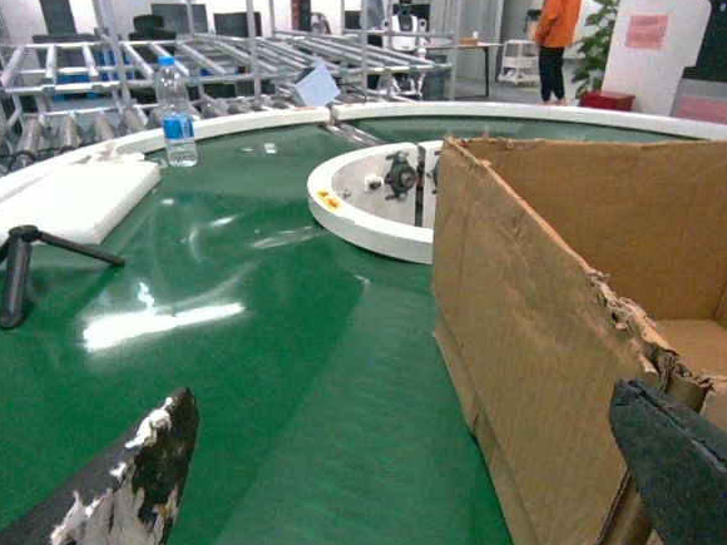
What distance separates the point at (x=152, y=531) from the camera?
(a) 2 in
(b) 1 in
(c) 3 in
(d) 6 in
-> (c) 3 in
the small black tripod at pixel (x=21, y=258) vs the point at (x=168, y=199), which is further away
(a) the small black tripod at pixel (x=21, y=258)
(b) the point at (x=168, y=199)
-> (b) the point at (x=168, y=199)
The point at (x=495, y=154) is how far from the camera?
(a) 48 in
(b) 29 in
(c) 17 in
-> (c) 17 in
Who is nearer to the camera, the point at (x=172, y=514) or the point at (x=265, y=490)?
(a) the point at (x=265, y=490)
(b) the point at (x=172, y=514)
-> (b) the point at (x=172, y=514)
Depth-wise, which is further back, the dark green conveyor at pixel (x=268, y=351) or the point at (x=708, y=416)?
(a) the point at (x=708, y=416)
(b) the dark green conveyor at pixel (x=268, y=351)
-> (b) the dark green conveyor at pixel (x=268, y=351)
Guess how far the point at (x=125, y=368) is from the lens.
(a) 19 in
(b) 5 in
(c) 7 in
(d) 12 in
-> (a) 19 in
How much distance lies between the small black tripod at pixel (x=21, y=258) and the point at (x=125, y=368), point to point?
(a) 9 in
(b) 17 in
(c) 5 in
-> (a) 9 in
